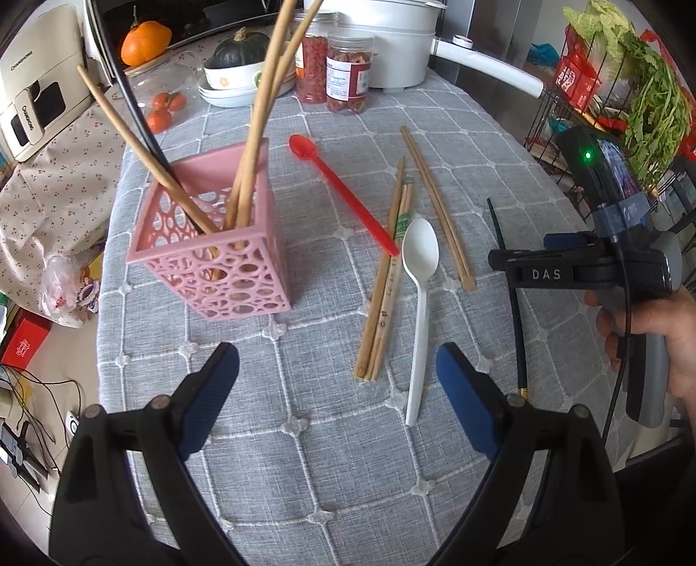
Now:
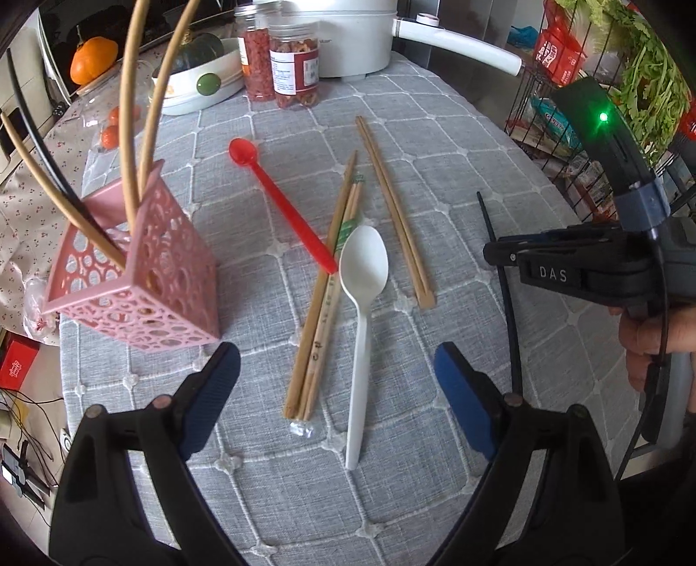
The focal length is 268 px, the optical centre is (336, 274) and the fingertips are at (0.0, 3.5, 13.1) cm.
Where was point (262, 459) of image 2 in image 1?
[329, 419]
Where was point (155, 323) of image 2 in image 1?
[245, 284]
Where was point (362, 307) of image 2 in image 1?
[422, 284]
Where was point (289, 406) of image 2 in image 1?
[360, 367]
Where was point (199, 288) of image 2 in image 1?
[280, 259]
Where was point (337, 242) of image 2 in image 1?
[396, 231]
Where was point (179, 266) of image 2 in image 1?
[273, 233]
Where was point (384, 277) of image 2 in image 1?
[436, 262]
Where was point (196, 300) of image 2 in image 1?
[279, 268]
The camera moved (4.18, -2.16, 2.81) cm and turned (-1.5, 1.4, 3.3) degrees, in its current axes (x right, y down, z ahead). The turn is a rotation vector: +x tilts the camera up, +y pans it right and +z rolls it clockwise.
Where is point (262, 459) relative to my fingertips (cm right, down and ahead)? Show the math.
In image 1: (329, 419)
Lens distortion: too large to triangulate
Estimated depth: about 13.0 cm
Right of the camera: about -4.5 cm
Down from the camera: about 11.3 cm
From the fingertips = (right, down, depth) - fingertips = (-4.5, 11.3, 13.0) - (0.0, 3.5, 13.1) = (-4.5, 7.8, -0.1) cm
Is that point where the fingertips would close? no
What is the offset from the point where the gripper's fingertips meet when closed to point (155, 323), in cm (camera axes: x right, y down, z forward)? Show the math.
In image 1: (245, 284)
Lens distortion: too large to triangulate
Estimated depth: about 11.8 cm
Right of the camera: about -9.7 cm
Down from the camera: about 2.7 cm
From the fingertips = (right, down, depth) - fingertips = (-9.7, 2.7, 11.8) - (0.0, 3.5, 13.1) = (-9.7, -0.8, -1.3) cm
Is that point where the fingertips would close? no
